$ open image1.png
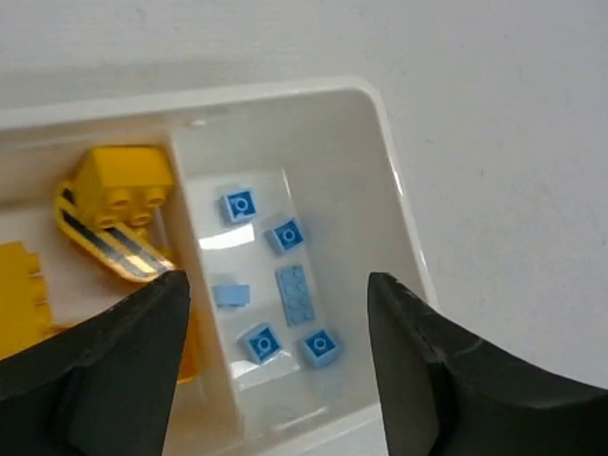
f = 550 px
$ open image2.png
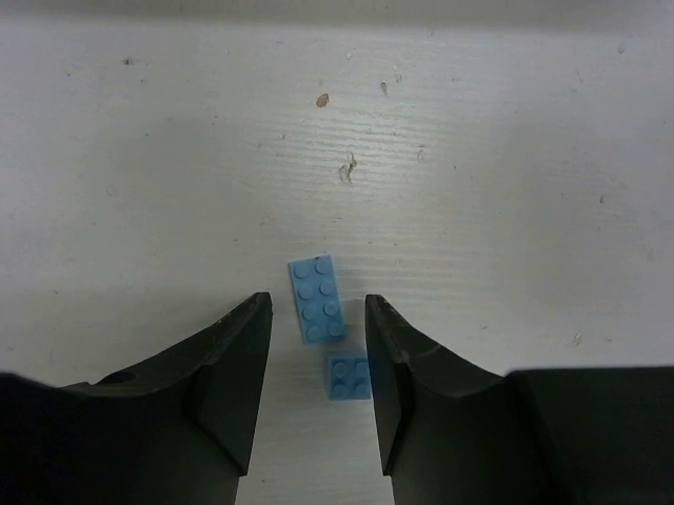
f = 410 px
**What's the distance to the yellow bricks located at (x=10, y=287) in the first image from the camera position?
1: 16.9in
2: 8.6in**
2

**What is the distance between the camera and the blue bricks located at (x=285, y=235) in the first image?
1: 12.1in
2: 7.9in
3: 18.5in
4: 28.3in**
1

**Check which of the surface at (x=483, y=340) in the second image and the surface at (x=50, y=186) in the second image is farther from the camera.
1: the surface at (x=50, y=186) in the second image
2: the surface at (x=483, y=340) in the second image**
2

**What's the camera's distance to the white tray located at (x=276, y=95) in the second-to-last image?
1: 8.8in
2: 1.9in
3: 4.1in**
1

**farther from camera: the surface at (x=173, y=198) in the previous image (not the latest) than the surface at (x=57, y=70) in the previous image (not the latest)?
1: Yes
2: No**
2

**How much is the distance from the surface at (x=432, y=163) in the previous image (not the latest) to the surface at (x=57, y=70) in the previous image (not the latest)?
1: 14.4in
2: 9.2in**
2

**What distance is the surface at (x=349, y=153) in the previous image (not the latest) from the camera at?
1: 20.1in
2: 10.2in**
2

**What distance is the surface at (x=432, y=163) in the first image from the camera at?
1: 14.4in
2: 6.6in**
1

